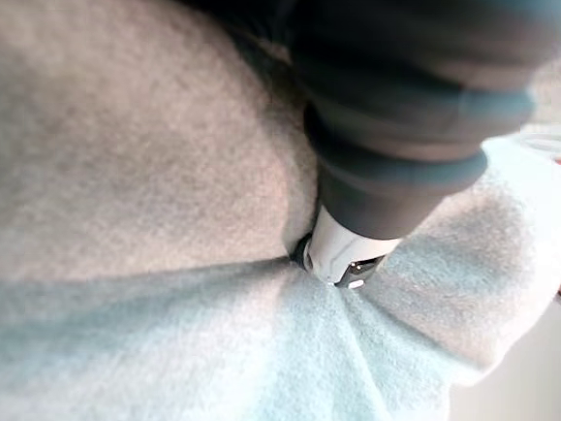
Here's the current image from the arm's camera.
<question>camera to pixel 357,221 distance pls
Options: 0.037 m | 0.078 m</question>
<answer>0.078 m</answer>
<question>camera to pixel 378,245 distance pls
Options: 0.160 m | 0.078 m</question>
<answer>0.078 m</answer>
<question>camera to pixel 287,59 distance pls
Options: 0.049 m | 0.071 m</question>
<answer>0.071 m</answer>
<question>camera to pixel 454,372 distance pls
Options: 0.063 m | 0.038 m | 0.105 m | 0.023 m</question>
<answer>0.105 m</answer>
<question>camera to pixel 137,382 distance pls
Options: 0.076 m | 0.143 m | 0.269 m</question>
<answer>0.076 m</answer>
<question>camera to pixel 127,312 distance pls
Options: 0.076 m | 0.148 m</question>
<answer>0.076 m</answer>
